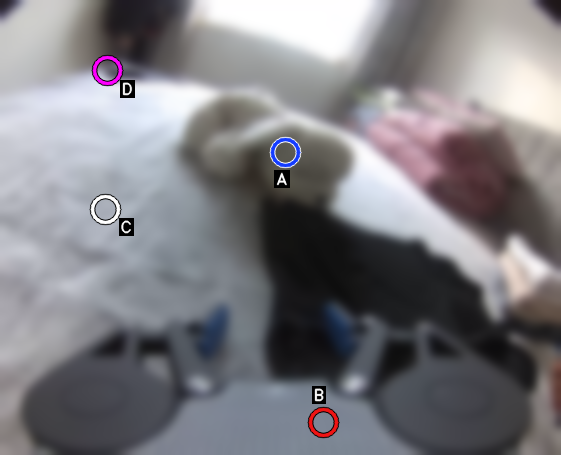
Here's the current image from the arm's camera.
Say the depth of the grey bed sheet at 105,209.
20.1 cm
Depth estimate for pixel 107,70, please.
85.2 cm
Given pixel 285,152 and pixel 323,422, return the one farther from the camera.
pixel 285,152
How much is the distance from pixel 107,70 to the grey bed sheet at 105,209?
123.8 cm
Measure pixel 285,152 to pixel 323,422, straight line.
29.6 cm
